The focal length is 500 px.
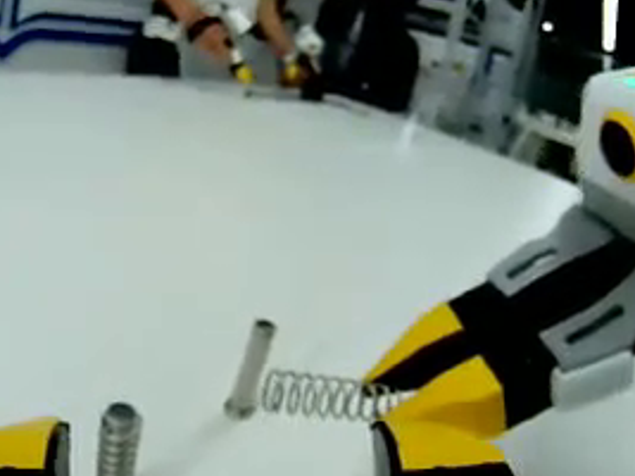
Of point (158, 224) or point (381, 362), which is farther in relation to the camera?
point (158, 224)

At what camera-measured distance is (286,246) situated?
1.572 ft

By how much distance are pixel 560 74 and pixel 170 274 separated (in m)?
5.916

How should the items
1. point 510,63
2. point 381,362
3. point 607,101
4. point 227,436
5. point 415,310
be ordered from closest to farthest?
point 607,101 < point 381,362 < point 227,436 < point 415,310 < point 510,63

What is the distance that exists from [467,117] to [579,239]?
10.229 ft

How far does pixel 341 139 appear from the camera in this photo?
1.040 metres

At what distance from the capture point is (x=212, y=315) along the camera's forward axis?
34.1 centimetres

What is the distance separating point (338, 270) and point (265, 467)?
0.248 metres

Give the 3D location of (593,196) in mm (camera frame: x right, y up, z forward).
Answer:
(123, 15, 198)

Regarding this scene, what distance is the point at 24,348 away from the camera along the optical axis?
246mm

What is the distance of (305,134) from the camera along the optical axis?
99.2cm

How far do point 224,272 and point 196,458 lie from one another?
0.636ft

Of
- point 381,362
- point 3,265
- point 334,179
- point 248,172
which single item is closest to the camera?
point 381,362

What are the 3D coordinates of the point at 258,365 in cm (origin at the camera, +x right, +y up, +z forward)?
(-2.8, -6.4, 24.8)

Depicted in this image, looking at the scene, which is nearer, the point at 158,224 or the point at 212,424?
the point at 212,424

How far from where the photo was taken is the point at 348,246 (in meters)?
0.523

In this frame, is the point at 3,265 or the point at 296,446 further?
the point at 3,265

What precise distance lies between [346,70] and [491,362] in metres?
2.355

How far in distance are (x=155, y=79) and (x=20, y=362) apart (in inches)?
43.55

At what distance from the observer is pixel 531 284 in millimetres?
197

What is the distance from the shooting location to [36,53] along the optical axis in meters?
1.914

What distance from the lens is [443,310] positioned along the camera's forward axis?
209 mm

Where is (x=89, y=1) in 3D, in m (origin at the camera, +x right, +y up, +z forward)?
(-1.047, 1.119, 2.009)
